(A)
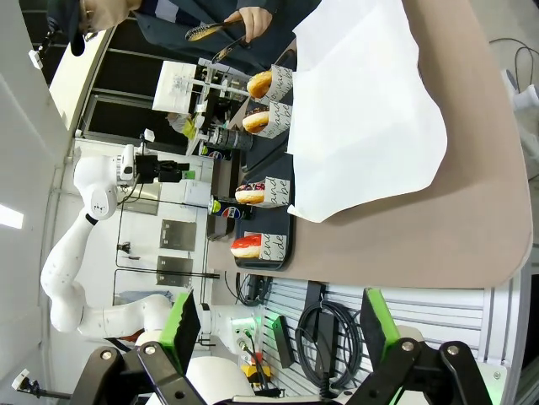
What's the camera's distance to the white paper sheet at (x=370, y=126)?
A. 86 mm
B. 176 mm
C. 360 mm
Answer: C
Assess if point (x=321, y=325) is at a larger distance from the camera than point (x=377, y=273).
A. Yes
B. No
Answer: A
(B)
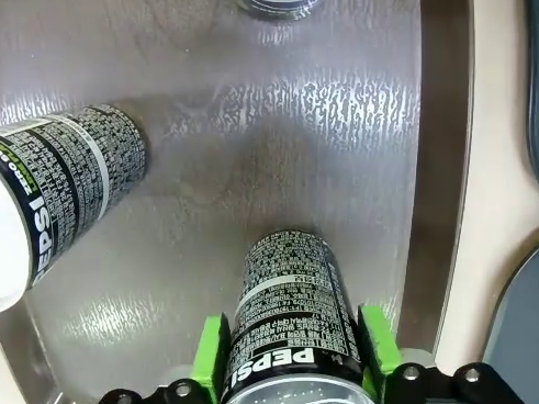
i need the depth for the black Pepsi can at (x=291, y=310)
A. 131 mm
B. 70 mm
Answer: A
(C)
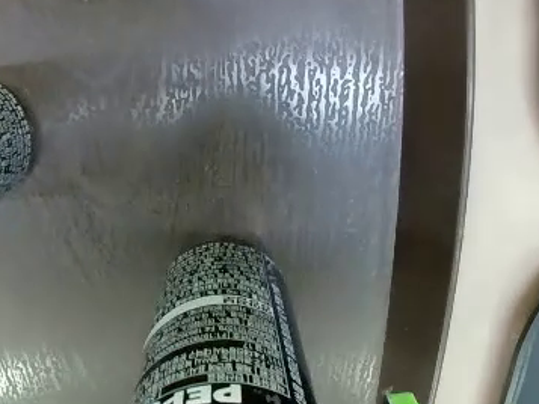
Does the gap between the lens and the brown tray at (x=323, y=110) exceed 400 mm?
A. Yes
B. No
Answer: B
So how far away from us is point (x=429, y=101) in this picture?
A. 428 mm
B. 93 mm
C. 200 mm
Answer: C
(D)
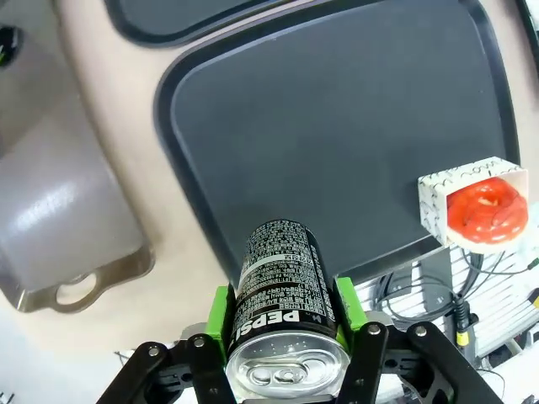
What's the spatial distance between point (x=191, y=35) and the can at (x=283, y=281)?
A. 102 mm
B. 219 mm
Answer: B
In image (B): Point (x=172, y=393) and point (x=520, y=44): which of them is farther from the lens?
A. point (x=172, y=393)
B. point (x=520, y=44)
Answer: B
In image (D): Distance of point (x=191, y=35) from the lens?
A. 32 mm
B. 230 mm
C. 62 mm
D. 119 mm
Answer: B
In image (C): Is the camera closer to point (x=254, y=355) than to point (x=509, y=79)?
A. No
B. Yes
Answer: B
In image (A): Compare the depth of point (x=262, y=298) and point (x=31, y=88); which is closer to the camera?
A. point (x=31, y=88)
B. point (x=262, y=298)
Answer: B
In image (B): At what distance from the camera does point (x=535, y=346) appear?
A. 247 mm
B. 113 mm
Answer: A
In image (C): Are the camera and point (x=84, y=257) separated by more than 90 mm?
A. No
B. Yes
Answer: B
